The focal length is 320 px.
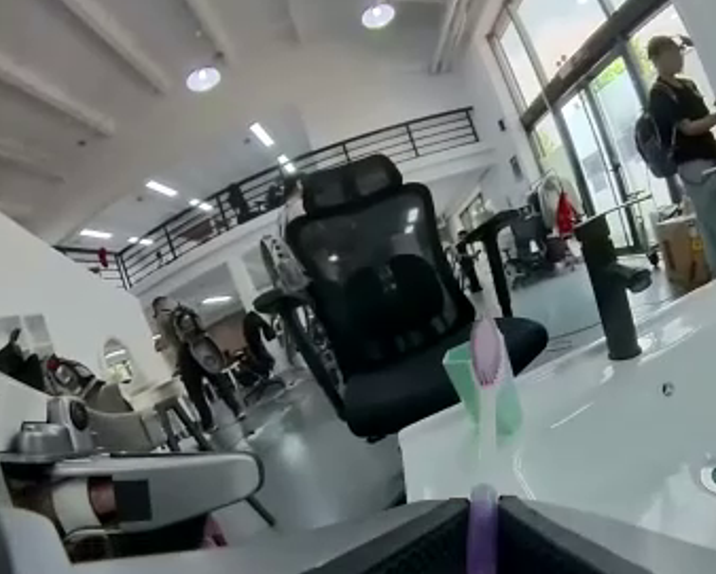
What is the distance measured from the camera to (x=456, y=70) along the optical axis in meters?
5.564

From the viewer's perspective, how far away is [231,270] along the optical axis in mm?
5668

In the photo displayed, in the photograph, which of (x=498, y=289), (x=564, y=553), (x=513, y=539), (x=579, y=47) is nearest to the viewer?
(x=564, y=553)

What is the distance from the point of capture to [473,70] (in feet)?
16.659

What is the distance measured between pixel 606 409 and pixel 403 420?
0.406 metres

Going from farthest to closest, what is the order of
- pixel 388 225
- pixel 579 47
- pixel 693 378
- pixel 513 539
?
pixel 579 47, pixel 388 225, pixel 693 378, pixel 513 539

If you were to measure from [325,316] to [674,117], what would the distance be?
1.950m

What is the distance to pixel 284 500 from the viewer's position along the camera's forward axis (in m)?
1.338

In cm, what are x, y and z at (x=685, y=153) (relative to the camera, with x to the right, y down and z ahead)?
(159.8, -82.1, 106.8)

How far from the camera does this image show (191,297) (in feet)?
18.450

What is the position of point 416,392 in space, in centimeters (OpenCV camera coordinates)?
(10.5, 20.6, 60.0)

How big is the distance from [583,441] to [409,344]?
0.851 meters

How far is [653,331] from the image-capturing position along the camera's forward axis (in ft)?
0.960

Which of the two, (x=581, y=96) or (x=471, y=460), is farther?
(x=581, y=96)

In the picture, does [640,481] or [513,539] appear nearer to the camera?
[513,539]

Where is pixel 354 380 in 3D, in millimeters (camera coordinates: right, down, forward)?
(-16, 245, 858)

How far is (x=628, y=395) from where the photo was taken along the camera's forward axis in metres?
0.229

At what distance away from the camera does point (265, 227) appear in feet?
18.654

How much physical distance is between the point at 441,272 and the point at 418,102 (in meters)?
5.686

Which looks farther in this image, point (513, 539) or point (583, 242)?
point (583, 242)

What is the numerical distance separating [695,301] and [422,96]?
252.11 inches

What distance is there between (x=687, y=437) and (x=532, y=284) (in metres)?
4.009

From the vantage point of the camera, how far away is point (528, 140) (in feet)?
15.013
